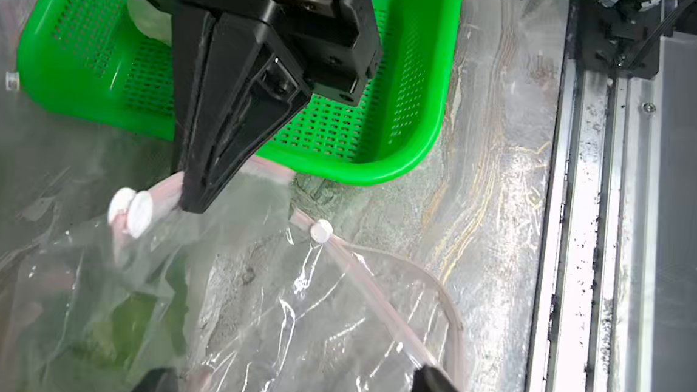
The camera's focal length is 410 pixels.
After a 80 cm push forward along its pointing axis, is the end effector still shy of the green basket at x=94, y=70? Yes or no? No
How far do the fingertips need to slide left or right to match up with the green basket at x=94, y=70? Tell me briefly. Close to 21.1 cm left.
